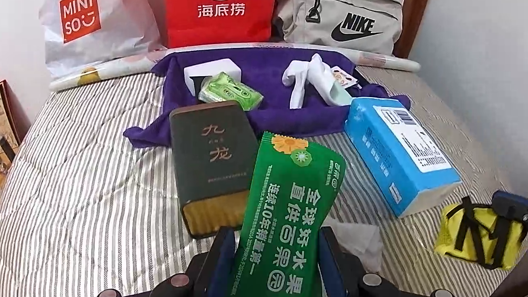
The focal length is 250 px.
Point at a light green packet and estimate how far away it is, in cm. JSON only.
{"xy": [231, 92], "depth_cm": 30.7}
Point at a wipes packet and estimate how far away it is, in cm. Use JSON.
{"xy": [283, 245], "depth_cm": 11.1}
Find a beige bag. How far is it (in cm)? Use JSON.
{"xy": [339, 11], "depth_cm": 46.1}
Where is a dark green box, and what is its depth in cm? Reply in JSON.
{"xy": [210, 156], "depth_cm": 20.0}
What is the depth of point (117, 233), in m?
0.203
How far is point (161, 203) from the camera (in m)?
0.236
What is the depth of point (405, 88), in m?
0.500
